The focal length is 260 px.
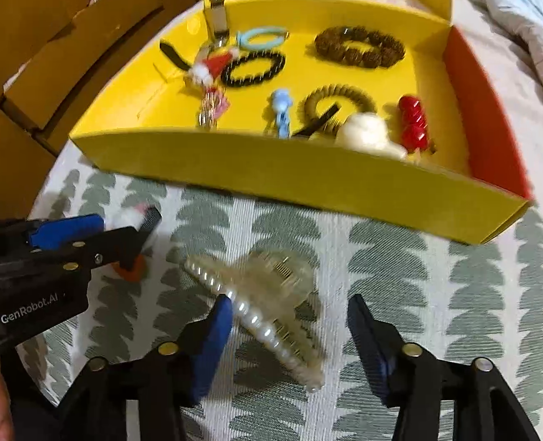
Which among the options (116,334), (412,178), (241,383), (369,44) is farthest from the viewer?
(369,44)

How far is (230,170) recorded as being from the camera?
15.0 centimetres

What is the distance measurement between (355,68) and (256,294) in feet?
0.724

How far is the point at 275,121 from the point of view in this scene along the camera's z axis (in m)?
0.173

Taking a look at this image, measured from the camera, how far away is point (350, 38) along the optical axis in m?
0.237

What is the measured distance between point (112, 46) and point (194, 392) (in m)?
1.157

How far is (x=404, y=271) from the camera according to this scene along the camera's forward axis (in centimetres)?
13.2

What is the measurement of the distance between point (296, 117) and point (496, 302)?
193mm

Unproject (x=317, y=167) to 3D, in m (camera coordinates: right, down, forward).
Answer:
(0.022, -0.026, 0.121)

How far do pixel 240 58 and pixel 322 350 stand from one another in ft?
0.919

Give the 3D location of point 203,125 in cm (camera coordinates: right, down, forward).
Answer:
(-5.7, -7.8, 19.8)

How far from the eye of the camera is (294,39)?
0.258 meters

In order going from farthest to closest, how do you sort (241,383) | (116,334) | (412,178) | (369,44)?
(369,44)
(116,334)
(241,383)
(412,178)

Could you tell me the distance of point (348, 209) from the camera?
14.4 centimetres

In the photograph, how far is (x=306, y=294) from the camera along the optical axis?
0.135 m

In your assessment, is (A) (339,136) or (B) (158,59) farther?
(B) (158,59)

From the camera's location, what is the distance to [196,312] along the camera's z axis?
0.515ft

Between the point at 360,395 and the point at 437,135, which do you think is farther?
the point at 437,135

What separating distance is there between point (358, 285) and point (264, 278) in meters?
0.054

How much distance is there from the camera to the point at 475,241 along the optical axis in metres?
0.119

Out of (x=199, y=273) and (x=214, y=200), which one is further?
(x=214, y=200)

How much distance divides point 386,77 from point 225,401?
29.2 cm

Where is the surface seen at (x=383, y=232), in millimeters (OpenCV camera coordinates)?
(65, 6, 141)
